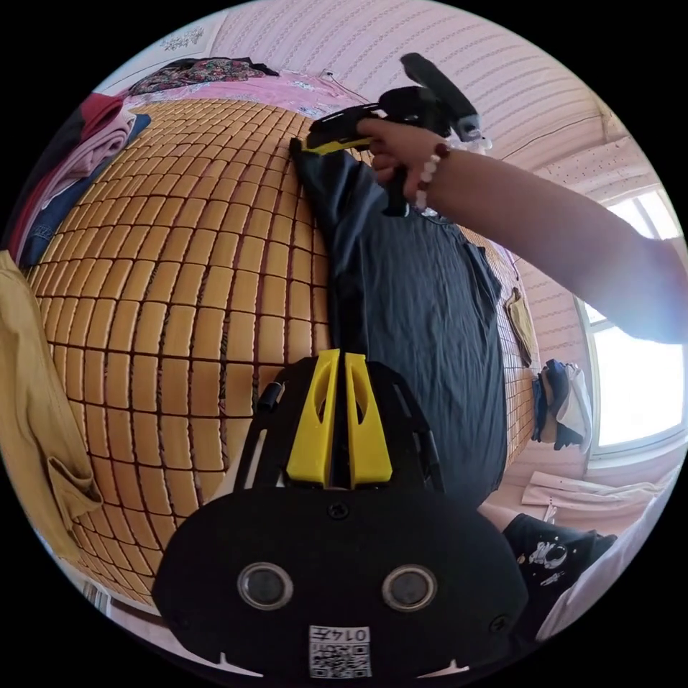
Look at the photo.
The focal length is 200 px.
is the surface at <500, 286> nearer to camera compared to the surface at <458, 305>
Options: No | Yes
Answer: No
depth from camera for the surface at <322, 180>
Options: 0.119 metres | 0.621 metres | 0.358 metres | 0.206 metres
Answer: 0.206 metres
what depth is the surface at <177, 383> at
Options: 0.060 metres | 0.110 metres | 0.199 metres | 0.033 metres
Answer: 0.110 metres
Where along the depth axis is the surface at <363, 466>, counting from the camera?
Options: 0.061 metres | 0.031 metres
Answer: 0.061 metres
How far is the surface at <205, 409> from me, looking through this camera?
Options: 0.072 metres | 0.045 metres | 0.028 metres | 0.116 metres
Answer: 0.116 metres
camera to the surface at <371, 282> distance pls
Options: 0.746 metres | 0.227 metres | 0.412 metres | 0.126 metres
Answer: 0.227 metres
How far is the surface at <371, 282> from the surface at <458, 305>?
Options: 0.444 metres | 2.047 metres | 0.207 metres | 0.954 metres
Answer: 0.207 metres
